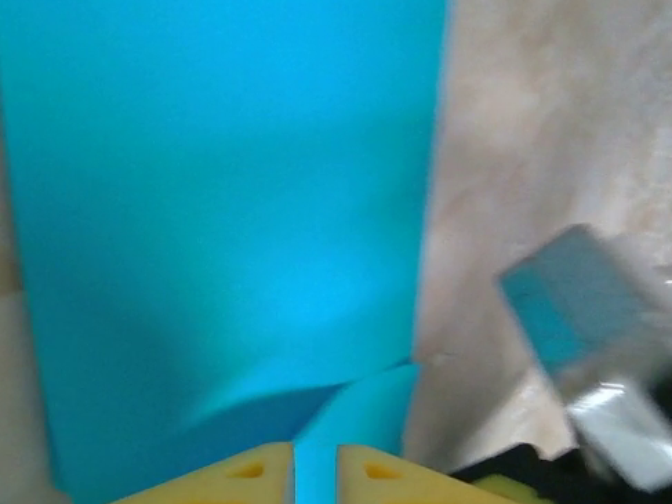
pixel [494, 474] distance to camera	0.155m
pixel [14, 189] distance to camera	0.072m
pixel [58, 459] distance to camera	0.083m
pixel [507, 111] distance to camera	0.174m
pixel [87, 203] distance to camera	0.080m
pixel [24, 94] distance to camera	0.071m
